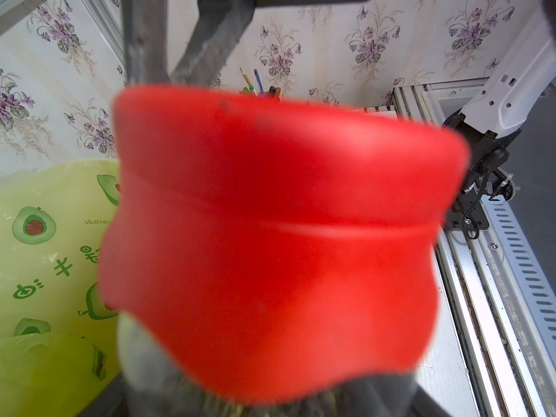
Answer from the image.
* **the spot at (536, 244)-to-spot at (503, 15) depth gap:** 11.9 centimeters.
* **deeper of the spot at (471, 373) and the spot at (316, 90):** The spot at (316, 90).
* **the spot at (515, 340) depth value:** 36.0 centimeters.
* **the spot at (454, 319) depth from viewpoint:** 38.9 centimeters.
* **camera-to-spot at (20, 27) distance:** 40.7 centimeters.
